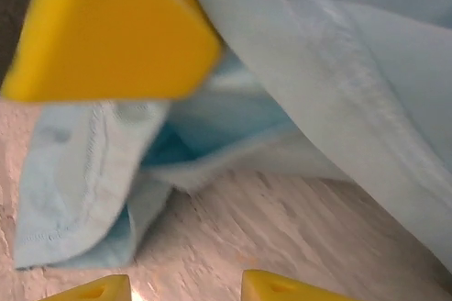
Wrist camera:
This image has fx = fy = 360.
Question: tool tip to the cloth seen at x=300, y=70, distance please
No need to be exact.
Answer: about 6cm

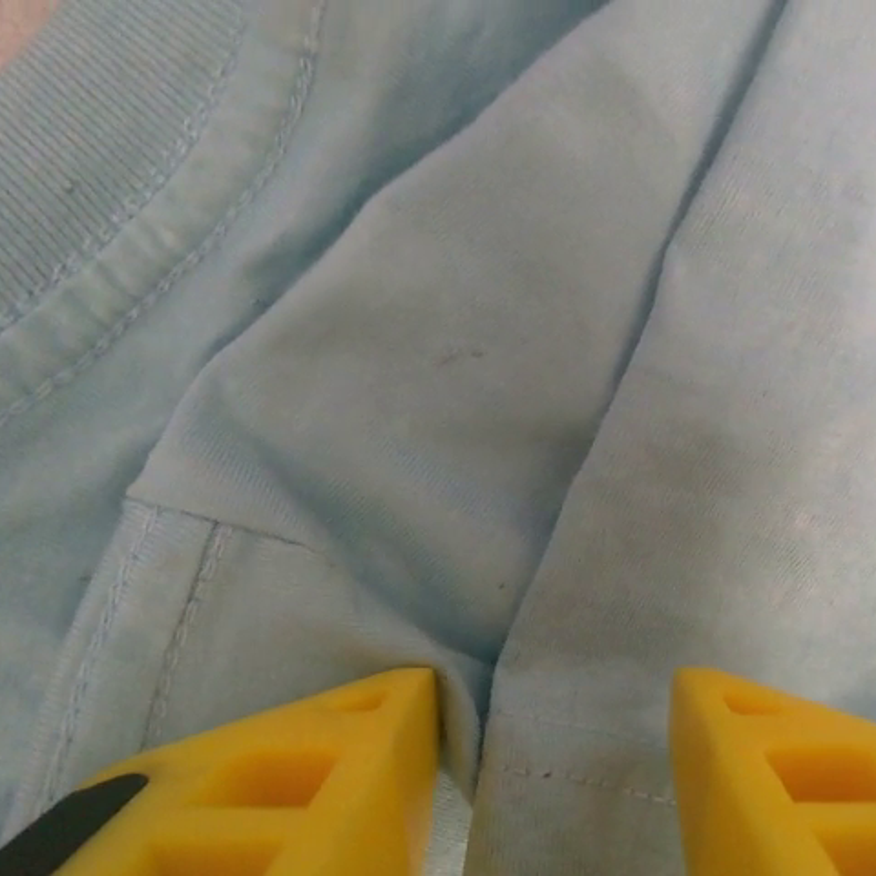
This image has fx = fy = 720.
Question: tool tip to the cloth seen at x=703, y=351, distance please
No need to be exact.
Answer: about 5cm

